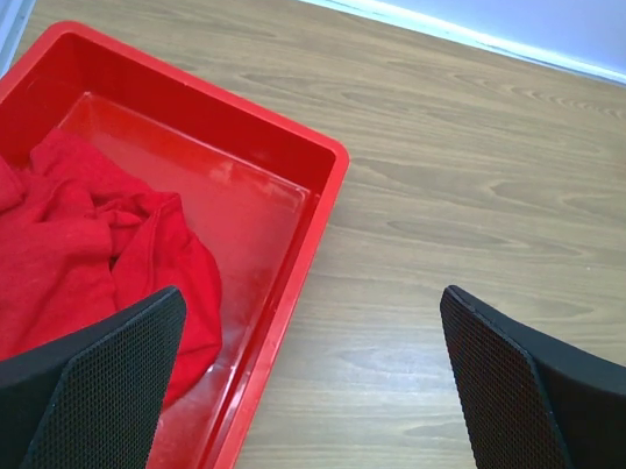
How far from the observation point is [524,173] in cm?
58.4

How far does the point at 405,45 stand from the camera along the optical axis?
2.043 ft

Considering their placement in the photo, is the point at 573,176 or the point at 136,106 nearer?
the point at 136,106

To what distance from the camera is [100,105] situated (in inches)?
18.62

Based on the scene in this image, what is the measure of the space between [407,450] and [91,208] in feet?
1.15

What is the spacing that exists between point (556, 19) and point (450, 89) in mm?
205

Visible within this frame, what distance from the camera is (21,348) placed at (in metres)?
0.33

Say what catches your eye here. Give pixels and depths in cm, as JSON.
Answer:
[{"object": "red plastic tray", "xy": [304, 247], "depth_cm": 38.5}, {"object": "crumpled bright red t-shirt", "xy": [59, 257], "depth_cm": 33.8}]

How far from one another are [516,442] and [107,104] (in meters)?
0.49

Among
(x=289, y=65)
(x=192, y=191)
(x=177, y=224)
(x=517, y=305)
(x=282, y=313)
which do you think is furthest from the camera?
(x=289, y=65)

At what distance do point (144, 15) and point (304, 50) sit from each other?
191mm

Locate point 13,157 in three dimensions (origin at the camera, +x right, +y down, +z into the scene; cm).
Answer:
(-26.4, -6.8, 40.7)

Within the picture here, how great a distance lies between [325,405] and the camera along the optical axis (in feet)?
1.36

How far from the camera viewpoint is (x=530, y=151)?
23.76 inches

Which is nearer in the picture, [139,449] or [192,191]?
[139,449]

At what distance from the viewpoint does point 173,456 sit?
0.37 meters

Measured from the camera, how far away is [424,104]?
589mm

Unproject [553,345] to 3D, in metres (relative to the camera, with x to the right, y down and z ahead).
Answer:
(0.050, 0.023, 0.091)
